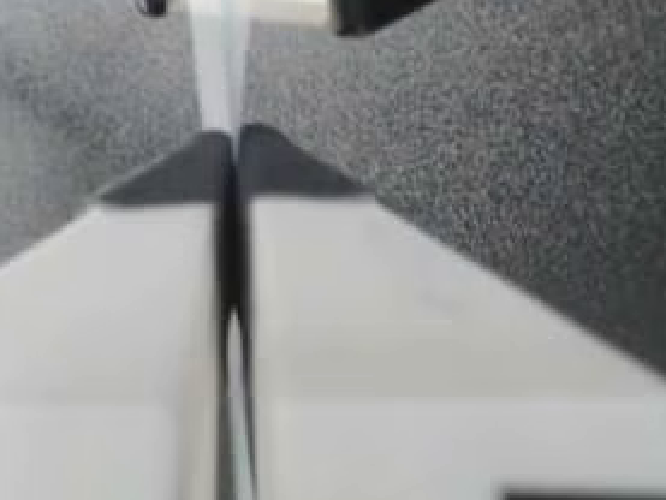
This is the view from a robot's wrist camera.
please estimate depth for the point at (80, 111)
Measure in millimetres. 295
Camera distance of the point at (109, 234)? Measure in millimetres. 94
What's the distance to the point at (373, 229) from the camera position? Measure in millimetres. 94
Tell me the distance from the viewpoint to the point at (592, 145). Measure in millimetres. 218
